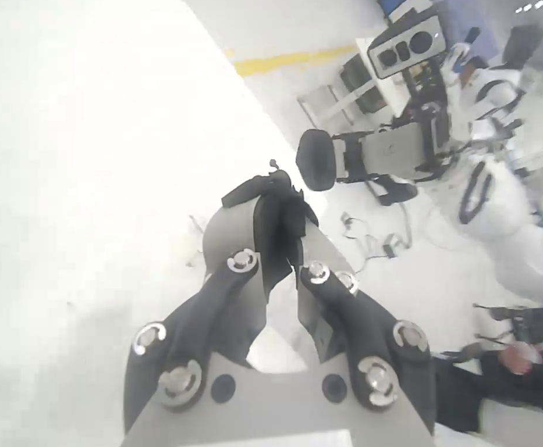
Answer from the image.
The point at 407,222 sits 2.675 m from the camera.
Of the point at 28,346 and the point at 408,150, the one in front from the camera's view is the point at 408,150.
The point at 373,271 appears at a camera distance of 1.985 m.
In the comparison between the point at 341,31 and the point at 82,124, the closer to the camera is the point at 82,124.
